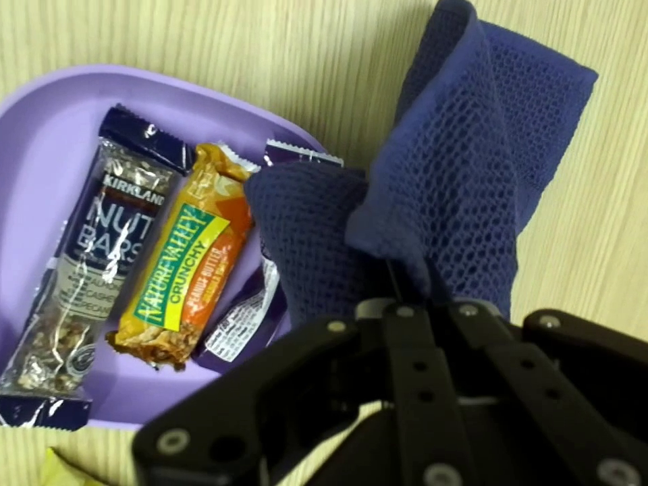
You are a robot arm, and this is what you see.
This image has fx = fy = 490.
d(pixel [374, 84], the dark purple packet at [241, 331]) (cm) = 16
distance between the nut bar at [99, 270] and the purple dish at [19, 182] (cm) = 6
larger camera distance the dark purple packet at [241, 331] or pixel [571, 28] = pixel [571, 28]
